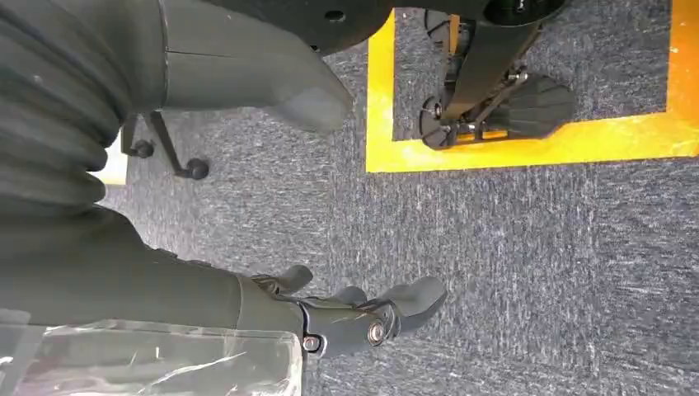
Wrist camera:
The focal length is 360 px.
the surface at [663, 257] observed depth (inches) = 18.6
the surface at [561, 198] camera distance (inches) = 21.2
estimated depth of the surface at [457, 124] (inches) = 23.6
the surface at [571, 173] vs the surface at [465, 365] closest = surface at [571, 173]
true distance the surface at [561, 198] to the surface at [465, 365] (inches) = 12.7
